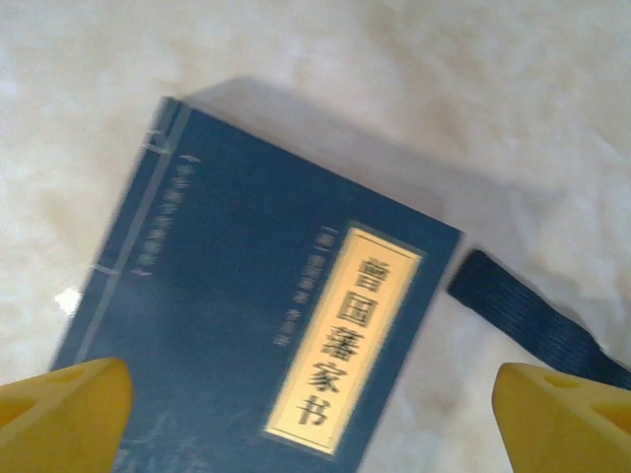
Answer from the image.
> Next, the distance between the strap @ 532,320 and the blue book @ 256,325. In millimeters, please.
Best guess: 134 millimeters.
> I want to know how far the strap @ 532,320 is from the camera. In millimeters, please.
It's 188 millimeters away.
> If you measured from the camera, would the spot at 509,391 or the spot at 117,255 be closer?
It looks like the spot at 509,391 is nearer.
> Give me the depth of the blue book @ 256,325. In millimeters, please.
The blue book @ 256,325 sits about 155 millimeters away.
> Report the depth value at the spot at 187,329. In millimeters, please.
About 151 millimeters.
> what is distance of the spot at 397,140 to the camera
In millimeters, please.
171 millimeters or so.
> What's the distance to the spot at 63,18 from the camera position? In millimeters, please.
About 145 millimeters from the camera.
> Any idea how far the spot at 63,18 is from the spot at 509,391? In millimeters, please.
Best guess: 191 millimeters.
